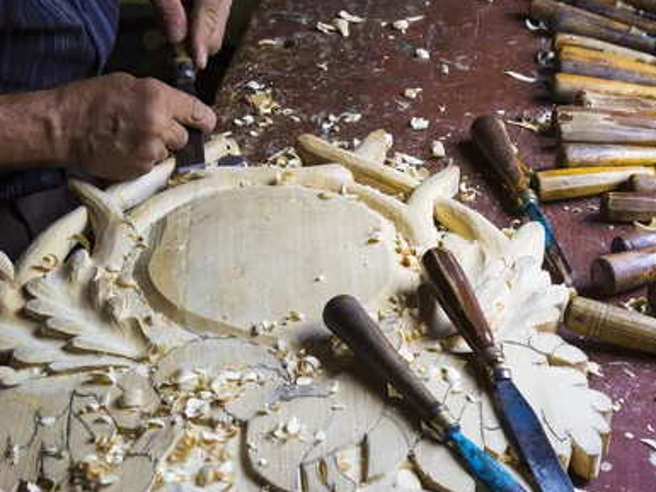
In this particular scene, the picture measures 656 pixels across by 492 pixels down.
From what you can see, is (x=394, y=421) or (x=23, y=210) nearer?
(x=394, y=421)

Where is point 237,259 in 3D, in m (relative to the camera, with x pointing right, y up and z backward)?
(-0.11, -0.02, -1.31)

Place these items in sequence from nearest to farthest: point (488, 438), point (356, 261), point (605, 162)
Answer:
point (488, 438)
point (356, 261)
point (605, 162)

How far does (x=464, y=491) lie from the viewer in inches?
40.6

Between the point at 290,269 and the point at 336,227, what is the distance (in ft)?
0.34

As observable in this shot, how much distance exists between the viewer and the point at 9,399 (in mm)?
1126

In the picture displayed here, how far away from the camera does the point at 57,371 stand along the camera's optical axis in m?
1.16

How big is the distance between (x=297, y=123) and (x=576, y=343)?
666mm

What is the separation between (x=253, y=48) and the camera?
6.59 ft

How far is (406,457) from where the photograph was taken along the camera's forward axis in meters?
1.07

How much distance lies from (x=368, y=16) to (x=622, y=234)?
2.82 feet

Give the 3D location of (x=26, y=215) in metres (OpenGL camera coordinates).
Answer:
(-0.49, 0.05, -1.68)

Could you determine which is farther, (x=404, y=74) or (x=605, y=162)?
(x=404, y=74)

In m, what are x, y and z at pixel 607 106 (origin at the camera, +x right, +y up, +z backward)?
(0.47, 0.24, -1.75)

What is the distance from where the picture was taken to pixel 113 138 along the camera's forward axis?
56.3 inches

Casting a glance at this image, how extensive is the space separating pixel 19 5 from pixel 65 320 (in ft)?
1.64

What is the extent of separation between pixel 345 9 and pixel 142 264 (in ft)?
3.45

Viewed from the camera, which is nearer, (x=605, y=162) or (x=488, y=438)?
(x=488, y=438)

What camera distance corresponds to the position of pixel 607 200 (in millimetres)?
1523

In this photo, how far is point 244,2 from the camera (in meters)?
3.81

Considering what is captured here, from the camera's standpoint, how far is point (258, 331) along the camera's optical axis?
1211 millimetres

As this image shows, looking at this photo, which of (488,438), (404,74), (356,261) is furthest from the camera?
(404,74)

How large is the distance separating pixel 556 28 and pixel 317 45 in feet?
1.56
